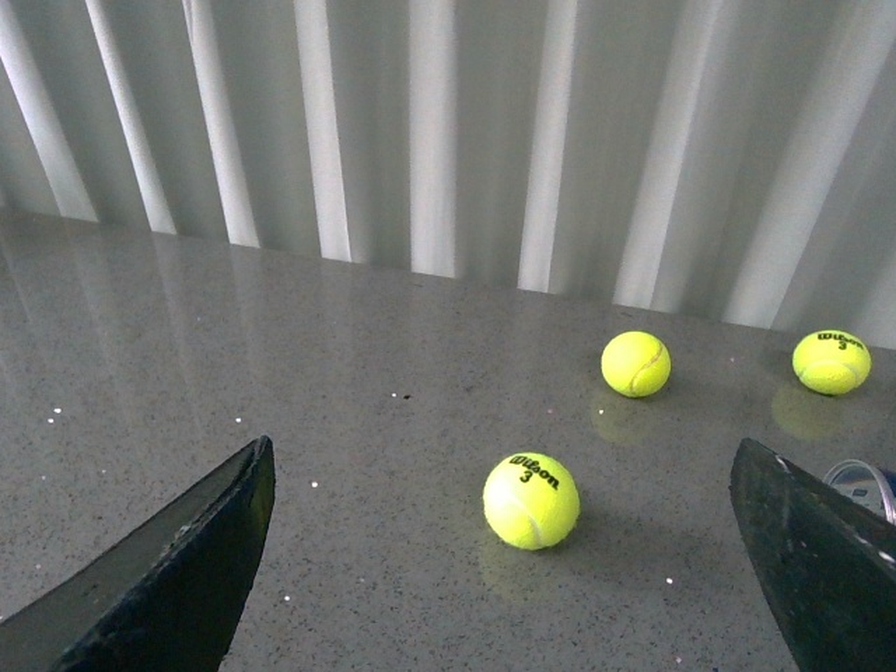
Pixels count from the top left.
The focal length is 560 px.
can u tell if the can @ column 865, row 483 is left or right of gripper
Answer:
right
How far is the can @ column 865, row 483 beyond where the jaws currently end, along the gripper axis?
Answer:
20.1 centimetres
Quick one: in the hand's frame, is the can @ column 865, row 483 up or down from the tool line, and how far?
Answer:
down by 20.1 centimetres
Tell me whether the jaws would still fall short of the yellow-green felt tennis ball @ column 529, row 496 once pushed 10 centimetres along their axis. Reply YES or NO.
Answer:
YES
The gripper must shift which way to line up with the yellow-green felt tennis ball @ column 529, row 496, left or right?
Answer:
right
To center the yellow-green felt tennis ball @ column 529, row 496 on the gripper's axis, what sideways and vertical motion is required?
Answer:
right by 4.7 centimetres, down by 20.8 centimetres
